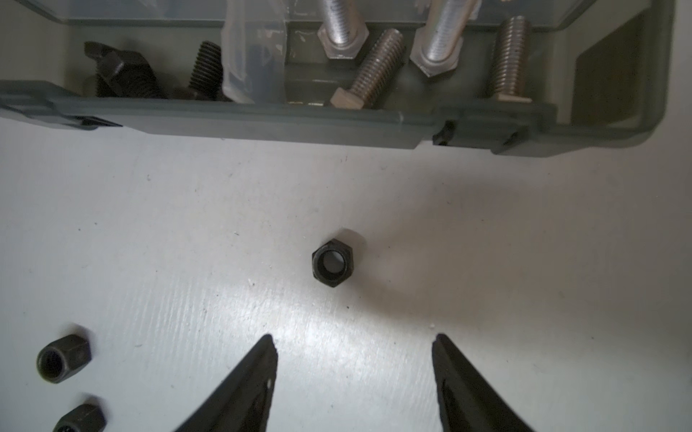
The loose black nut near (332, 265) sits 46 mm from the gripper's fingertips.
